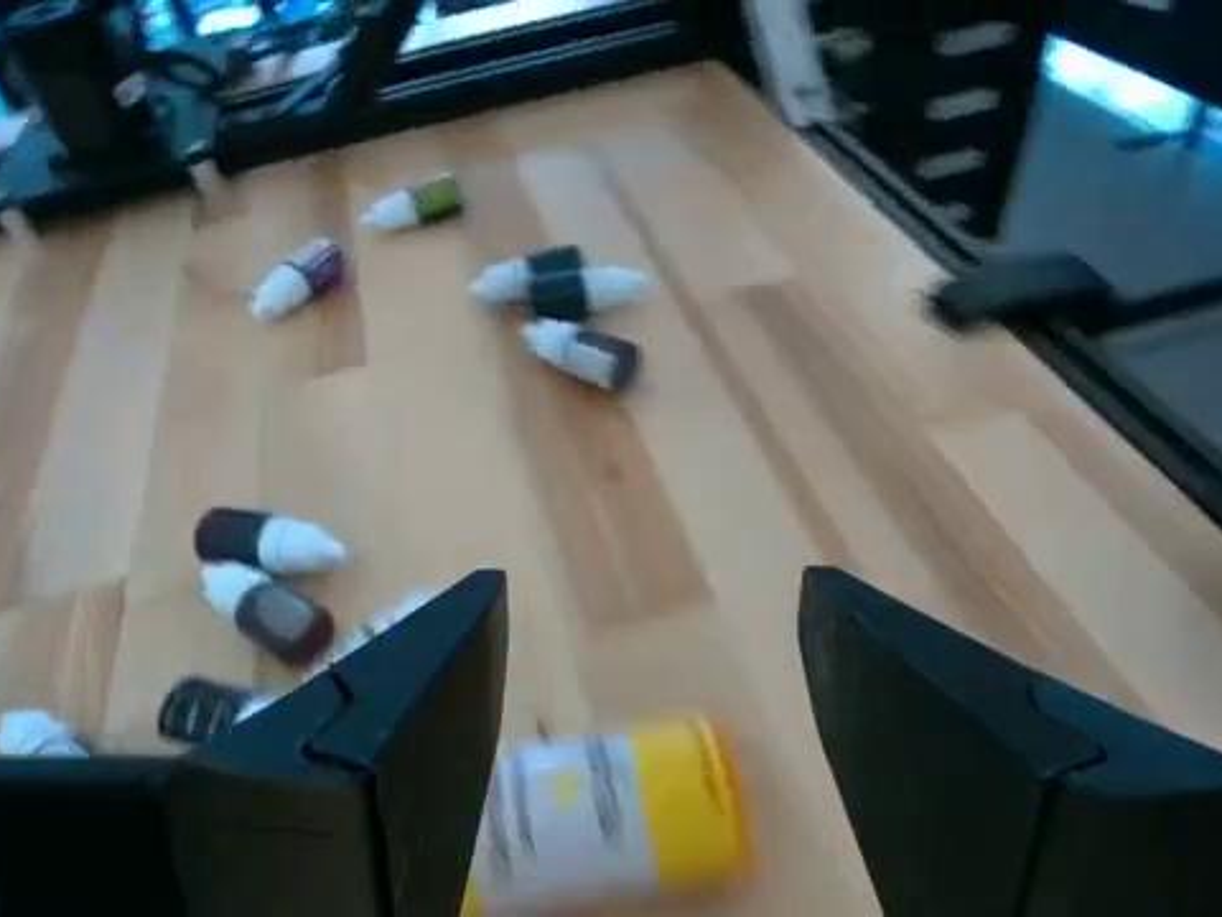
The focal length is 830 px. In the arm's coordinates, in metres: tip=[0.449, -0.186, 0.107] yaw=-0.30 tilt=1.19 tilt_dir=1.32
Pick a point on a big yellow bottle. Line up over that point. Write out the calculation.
Big yellow bottle: at (614, 824)
Where the gripper would land: (683, 866)
Gap right in the picture ~ -0.013 m
Gap up in the picture ~ 0.006 m
Picture right, in the arm's axes = (cos(yaw), sin(yaw)) = (cos(-0.30), sin(-0.30)) = (0.955, -0.296)
Picture up, in the arm's axes = (-sin(yaw), cos(yaw)) = (0.296, 0.955)
Move = gap right * picture right + gap up * picture up = -0.013 * (0.955, -0.296) + 0.006 * (0.296, 0.955) = (-0.011, 0.010) m
Goal = tip + move = (0.449, -0.186) + (-0.011, 0.010) = (0.438, -0.176) m
Distance to move = sqrt((-0.011)**2 + 0.010**2) = 0.015 m
Lined up already (within 0.02 m)? 0.015 < 0.02, so yes
